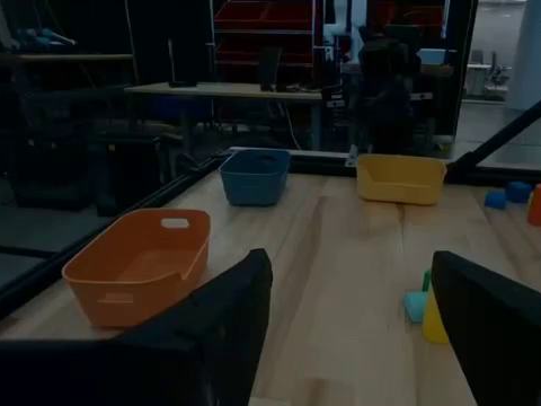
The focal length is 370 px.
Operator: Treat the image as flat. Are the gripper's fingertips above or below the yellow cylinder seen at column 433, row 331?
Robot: Above.
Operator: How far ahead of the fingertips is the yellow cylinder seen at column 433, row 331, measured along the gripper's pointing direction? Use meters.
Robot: 0.172 meters.
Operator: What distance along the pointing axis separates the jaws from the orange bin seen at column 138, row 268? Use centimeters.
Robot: 27.0 centimeters.
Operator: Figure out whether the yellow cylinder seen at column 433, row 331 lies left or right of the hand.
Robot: Right.
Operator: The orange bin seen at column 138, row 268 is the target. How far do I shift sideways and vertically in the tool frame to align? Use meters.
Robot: Left: 0.225 meters / down: 0.153 meters.
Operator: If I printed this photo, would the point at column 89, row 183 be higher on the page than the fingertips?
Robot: Yes.
